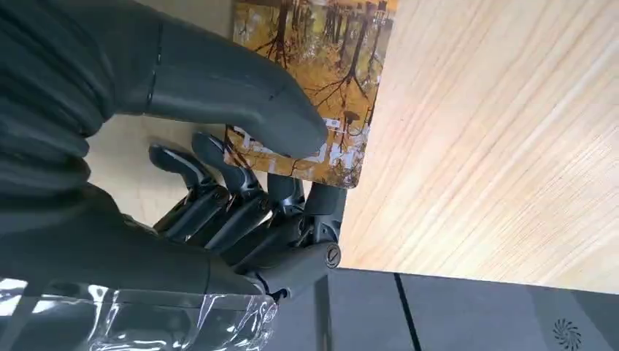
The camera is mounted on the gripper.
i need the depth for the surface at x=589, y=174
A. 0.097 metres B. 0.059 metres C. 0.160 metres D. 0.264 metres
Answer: C
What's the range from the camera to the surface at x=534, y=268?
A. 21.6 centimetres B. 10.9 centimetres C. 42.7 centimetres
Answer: A
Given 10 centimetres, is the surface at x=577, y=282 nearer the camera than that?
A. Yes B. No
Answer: B
